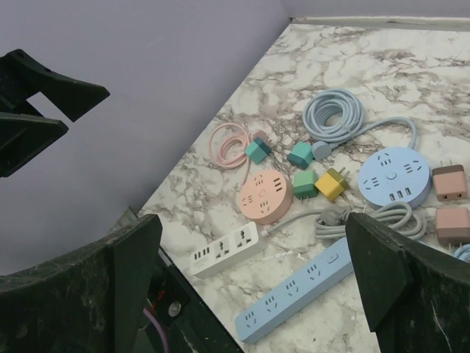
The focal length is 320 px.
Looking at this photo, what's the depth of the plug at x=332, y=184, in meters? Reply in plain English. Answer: In camera coordinates, the plug at x=332, y=184 has a depth of 0.551 metres.
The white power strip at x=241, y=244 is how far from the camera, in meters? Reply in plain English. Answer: The white power strip at x=241, y=244 lies at roughly 0.581 metres from the camera.
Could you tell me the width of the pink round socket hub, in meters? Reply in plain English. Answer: To grasp the pink round socket hub, the gripper must open about 0.105 metres.
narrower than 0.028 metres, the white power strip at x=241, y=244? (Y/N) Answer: N
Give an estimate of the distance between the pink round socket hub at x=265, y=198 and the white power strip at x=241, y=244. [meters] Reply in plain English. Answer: The distance of the pink round socket hub at x=265, y=198 from the white power strip at x=241, y=244 is about 0.096 metres.
